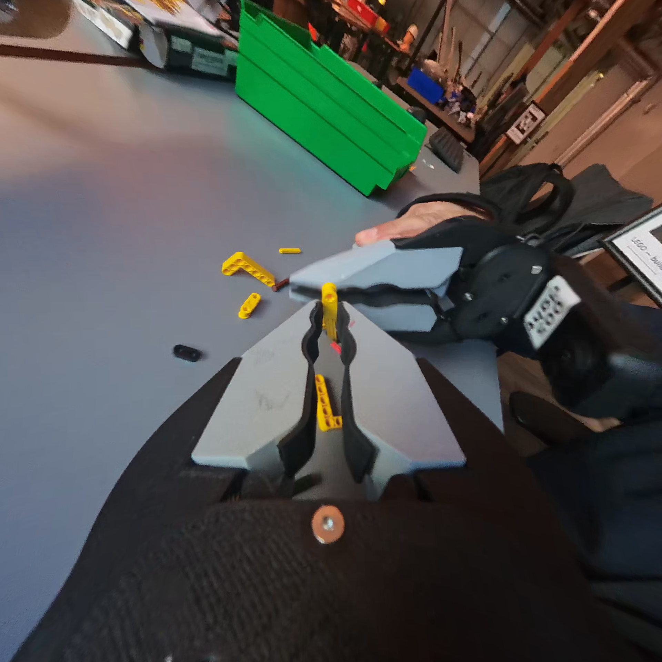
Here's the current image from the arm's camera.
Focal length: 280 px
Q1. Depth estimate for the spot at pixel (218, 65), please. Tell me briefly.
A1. Around 41.9 centimeters.

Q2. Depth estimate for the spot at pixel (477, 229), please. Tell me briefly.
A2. Around 15.4 centimeters.

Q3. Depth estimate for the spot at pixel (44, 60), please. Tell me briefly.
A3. Around 27.0 centimeters.

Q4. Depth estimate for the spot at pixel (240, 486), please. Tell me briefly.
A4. Around 6.1 centimeters.

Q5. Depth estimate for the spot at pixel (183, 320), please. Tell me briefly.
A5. Around 18.8 centimeters.

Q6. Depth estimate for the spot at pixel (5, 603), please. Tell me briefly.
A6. Around 9.7 centimeters.

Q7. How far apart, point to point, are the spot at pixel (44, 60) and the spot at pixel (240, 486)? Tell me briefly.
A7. About 44.5 centimeters.

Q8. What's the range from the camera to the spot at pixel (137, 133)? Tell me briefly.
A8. Somewhere near 27.4 centimeters.

